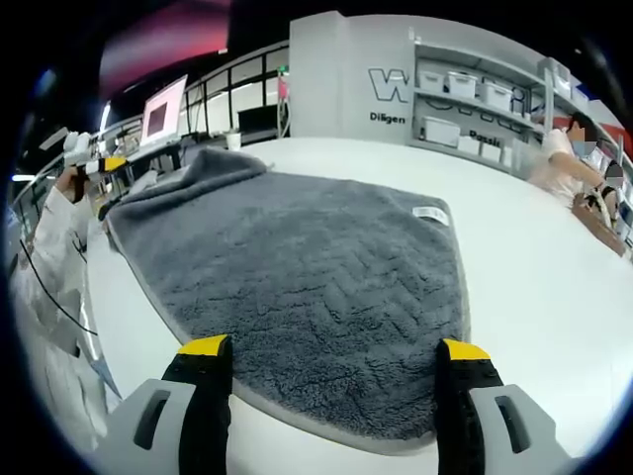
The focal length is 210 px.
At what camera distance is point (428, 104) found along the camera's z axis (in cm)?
217.0

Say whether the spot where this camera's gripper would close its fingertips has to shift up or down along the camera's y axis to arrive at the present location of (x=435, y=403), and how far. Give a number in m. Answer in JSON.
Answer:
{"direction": "down", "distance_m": 0.028}

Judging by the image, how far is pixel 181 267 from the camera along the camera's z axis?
173 mm

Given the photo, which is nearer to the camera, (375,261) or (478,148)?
(375,261)

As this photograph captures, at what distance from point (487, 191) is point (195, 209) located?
61.4 centimetres

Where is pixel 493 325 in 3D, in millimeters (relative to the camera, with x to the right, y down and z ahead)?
(129, 62, 113)

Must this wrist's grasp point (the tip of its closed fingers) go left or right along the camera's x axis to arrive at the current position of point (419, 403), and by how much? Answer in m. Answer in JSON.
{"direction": "right", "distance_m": 0.039}

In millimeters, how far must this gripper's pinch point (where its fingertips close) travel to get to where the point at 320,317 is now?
17

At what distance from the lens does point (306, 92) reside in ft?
8.89

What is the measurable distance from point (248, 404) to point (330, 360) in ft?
0.18

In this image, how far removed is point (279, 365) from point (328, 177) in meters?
0.35

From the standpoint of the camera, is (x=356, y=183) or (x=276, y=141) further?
(x=276, y=141)

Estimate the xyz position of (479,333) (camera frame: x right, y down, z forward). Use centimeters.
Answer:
(11.0, 6.5, 11.0)

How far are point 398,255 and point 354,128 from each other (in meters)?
3.20

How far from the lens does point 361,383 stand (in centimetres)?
9.4

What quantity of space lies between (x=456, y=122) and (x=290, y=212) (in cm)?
313.2

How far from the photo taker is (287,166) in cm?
47.5

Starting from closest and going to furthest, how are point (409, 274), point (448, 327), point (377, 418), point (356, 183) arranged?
point (377, 418), point (448, 327), point (409, 274), point (356, 183)

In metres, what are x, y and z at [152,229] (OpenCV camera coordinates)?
(-0.270, -0.024, 0.242)

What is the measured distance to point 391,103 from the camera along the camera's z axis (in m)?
2.40

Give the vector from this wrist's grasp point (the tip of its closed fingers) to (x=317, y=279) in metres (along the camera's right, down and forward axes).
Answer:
(-0.017, -0.028, 0.035)

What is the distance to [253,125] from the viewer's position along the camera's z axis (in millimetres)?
3017

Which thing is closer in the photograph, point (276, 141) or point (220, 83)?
point (276, 141)

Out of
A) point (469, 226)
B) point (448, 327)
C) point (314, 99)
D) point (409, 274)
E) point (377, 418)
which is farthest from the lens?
point (314, 99)

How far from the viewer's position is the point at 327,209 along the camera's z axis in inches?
10.36

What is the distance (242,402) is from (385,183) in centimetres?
37.6

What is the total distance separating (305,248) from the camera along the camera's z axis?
0.20 meters
